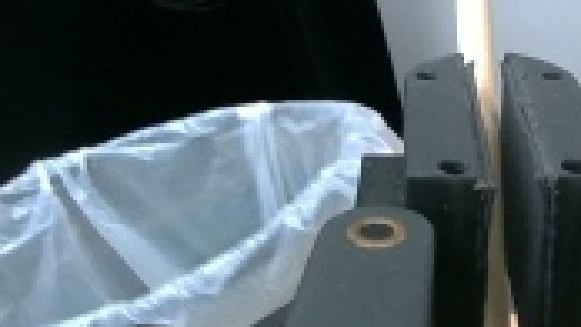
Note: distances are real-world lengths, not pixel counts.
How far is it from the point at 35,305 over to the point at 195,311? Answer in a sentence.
The distance is about 198mm.

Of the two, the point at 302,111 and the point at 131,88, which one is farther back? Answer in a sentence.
The point at 131,88 is further.

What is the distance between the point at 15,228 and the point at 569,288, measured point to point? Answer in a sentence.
My estimate is 380mm.

